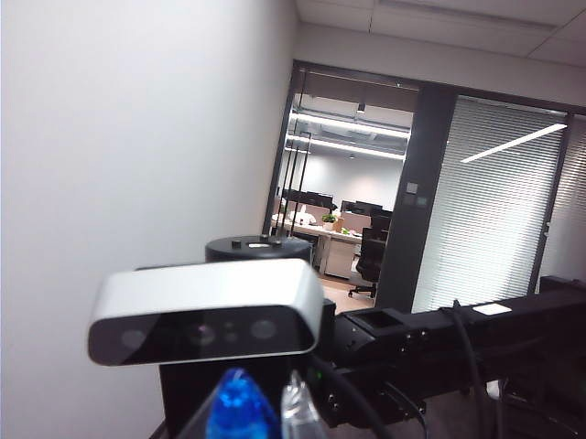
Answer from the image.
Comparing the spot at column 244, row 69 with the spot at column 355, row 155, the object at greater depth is the spot at column 355, row 155.
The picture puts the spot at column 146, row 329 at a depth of 0.15 m.
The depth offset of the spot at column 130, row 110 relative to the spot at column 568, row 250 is -2.12 m.
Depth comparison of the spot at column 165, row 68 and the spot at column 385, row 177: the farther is the spot at column 385, row 177.
